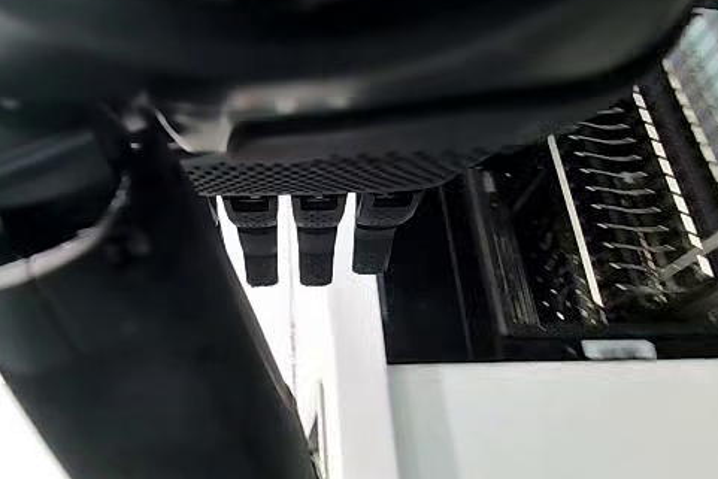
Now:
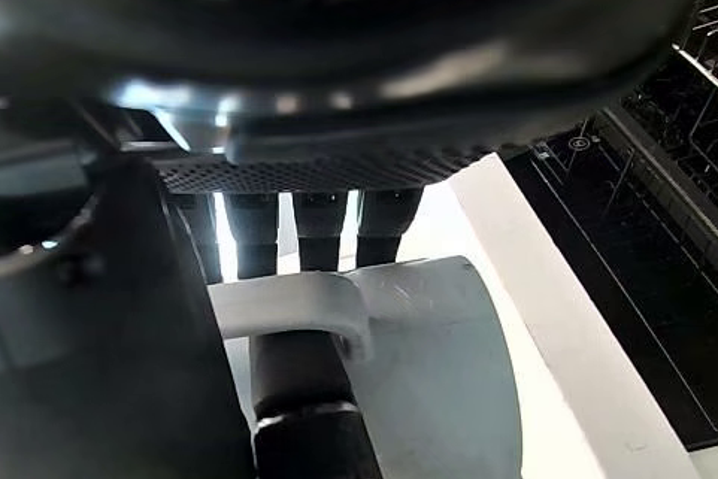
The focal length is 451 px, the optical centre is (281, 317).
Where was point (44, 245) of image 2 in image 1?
moved
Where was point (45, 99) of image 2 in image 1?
on the gripper
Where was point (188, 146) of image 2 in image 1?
on the gripper
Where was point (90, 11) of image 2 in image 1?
on the gripper
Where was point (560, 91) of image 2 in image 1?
on the gripper
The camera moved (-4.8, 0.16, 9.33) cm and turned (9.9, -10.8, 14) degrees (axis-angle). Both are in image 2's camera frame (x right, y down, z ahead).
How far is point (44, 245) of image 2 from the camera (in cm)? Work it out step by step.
Match in image 1: it moved, so can't triangulate
Depth ~ 4.6 cm
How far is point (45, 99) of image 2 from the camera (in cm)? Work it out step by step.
Match in image 1: it moves with the camera, so can't triangulate
Depth ~ 5.0 cm
